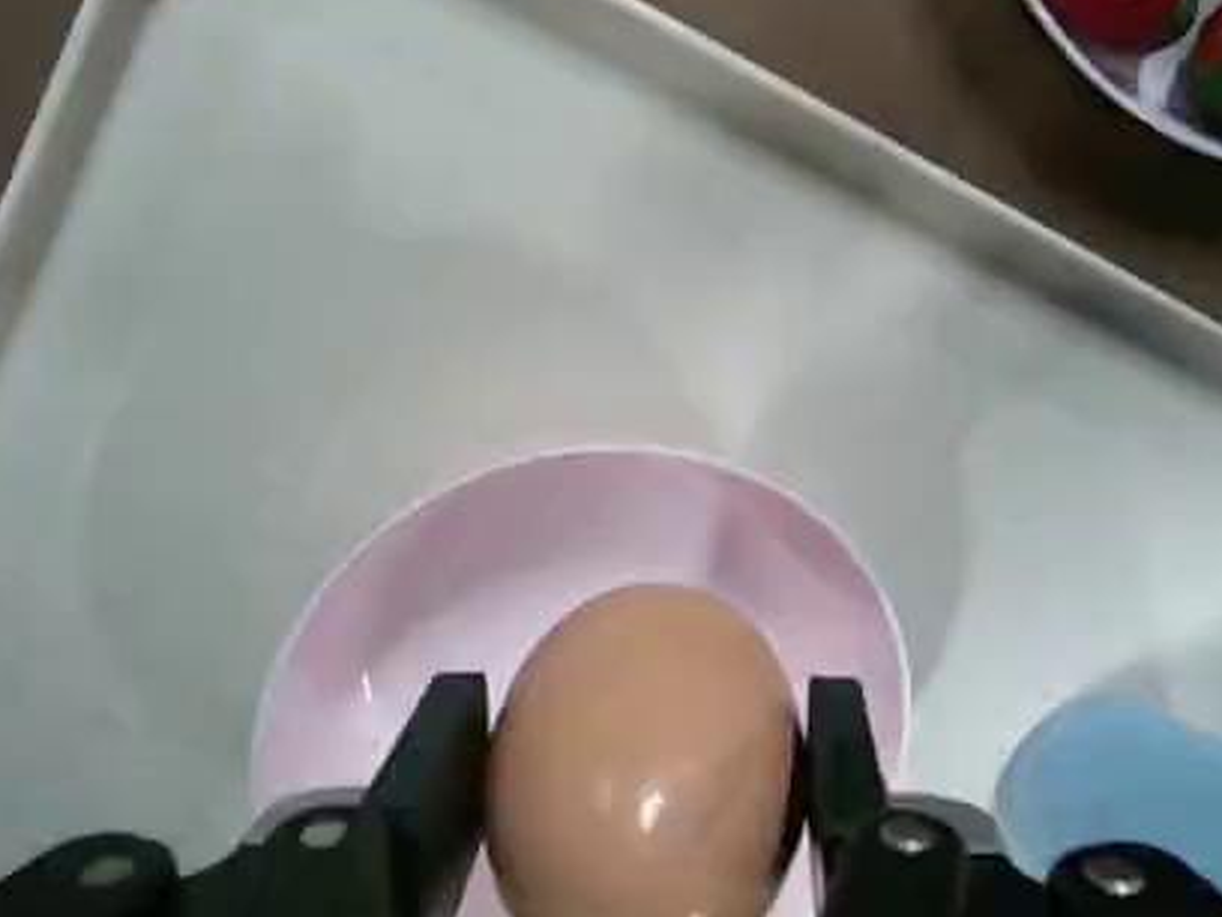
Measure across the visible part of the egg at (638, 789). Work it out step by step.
Physical size ≈ 3.5 cm
Edges: (489, 772), (786, 806)
Apparent size = √((786 − 489)² + (806 − 772)²) = 299 px
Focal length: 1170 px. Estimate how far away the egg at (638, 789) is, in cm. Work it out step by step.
Distance = focal length × physical size / apparent size = 1170 × 3.5 / 299 = 13.7 cm
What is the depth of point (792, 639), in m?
0.224
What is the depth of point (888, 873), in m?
0.102
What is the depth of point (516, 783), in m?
0.132
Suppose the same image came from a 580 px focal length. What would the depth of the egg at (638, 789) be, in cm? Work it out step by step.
Distance = focal length × physical size / apparent size = 580 × 3.5 / 299 = 6.8 cm
